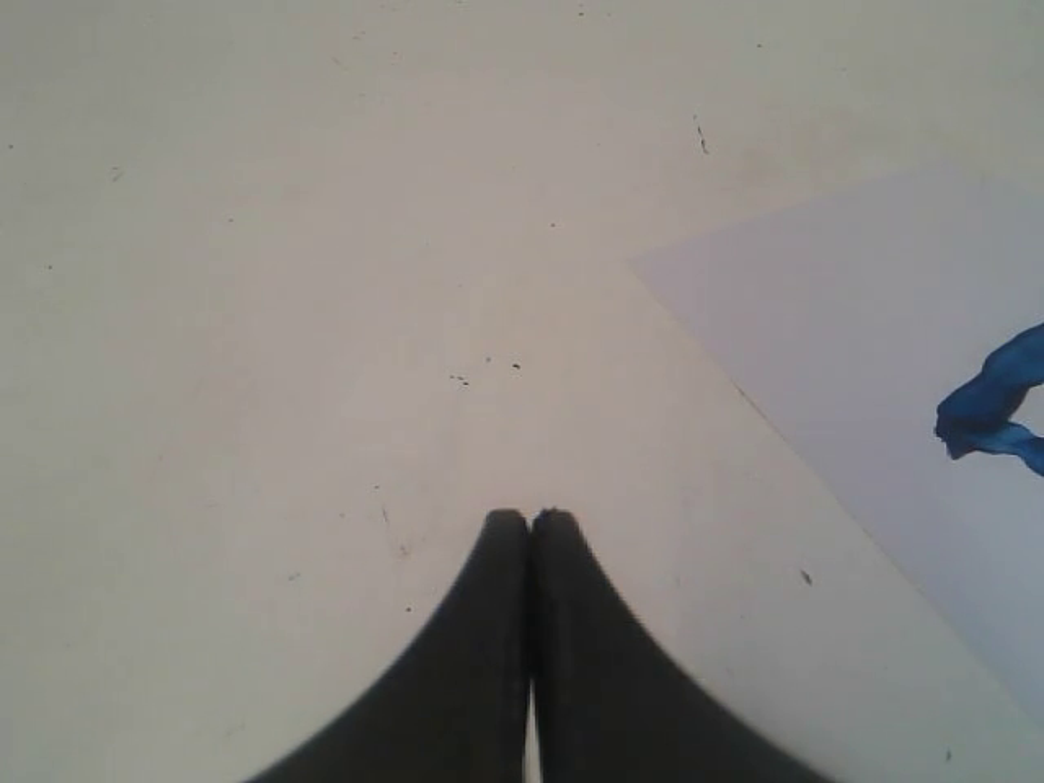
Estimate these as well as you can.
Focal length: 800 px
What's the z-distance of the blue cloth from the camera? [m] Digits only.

0.303

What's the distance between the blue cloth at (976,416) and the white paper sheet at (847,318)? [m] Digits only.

0.065

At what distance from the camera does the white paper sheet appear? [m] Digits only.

0.345

